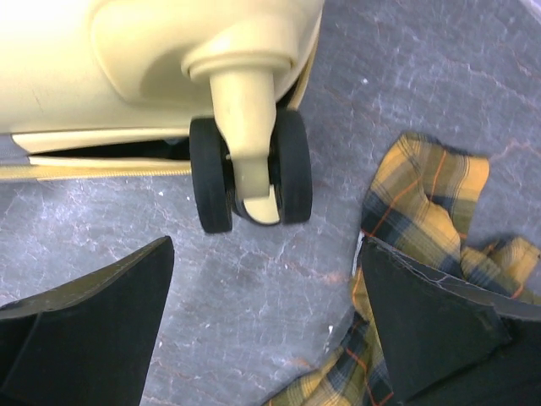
Which is it for the plaid cloth at (425, 189) to reach the small wheel at (211, 173): farther from the camera, or closer to it?
Closer.
Imagine the robot picked up the plaid cloth at (425, 189) and placed it at the suitcase at (119, 88). Would it have moved the object closer to the camera or farther from the camera?
Closer.
From the viewpoint of the camera, is the suitcase at (119, 88) to the right or left of the plaid cloth at (425, 189)?
Left.
The plaid cloth at (425, 189) is the target. Does the black twin wheel at (290, 169) need to go farther from the camera or closer to it to reach it? Answer with one word.
Farther.
Looking at the picture, is the suitcase at (119, 88) down or up from the plaid cloth at (425, 189)? Just say which.
Up.
